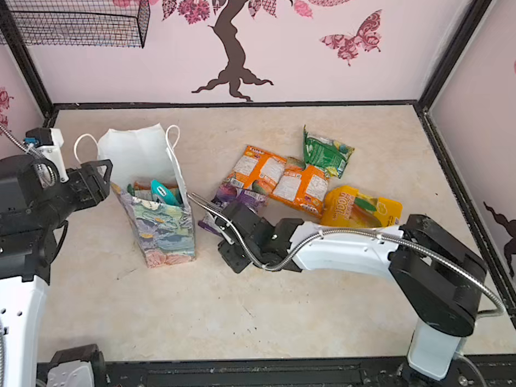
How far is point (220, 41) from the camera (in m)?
1.118
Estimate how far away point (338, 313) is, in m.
0.847
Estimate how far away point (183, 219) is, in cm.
74.1
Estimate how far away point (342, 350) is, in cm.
80.1
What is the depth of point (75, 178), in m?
0.623
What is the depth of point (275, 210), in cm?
98.8
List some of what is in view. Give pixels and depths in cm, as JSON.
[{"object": "orange chips snack bag", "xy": [138, 190], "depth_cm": 95.2}, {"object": "teal snack bag", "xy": [158, 189], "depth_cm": 81.7}, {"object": "floral paper bag white handles", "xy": [152, 194], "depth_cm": 82.3}, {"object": "black wire basket", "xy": [54, 14], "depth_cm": 122.8}, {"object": "green snack bag", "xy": [332, 156], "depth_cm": 106.2}]
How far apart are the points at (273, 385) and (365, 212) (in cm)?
41.8
